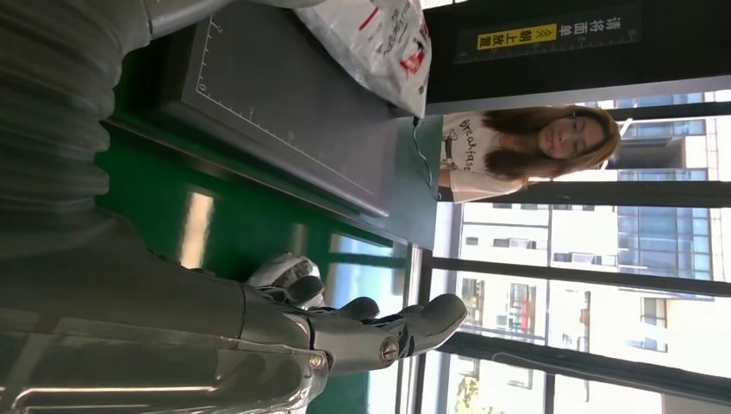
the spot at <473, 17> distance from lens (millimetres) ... 506
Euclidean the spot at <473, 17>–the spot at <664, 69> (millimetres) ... 234
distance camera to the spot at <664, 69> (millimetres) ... 397
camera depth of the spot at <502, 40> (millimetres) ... 481
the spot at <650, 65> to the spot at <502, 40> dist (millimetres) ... 168
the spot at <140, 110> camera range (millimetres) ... 237
